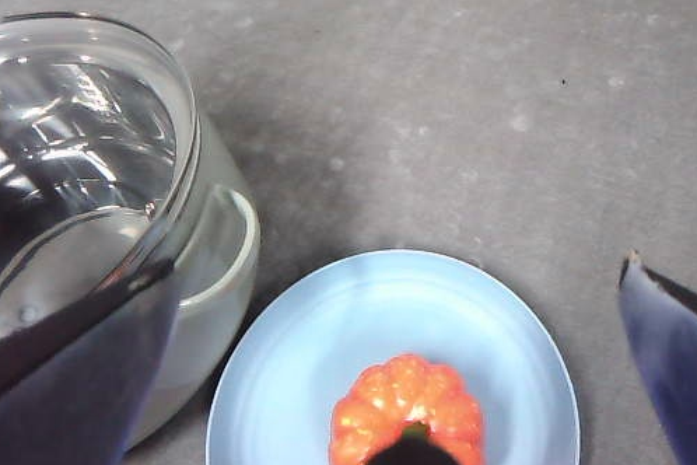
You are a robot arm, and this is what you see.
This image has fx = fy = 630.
If I wanted my jaws lined up with the plate at [294, 381], how far would I slide sideways? Roughly is fine. Answer in a sentence.
Answer: In the left-right direction, the plate at [294, 381] is displaced from the claw by 6 centimetres to the left.
How far into the scene is the plate at [294, 381], counting from the camera? Roughly is fine. Answer in a sentence.
Answer: In this image, the depth of the plate at [294, 381] is roughly 38 centimetres.
In the wrist cam, what up/down offset separates the end effector's pointing axis from the plate at [294, 381]? Roughly is fine. Answer in a sentence.
Answer: In the gripper frame, the vertical correction needed to align with the plate at [294, 381] is 19 centimetres down.
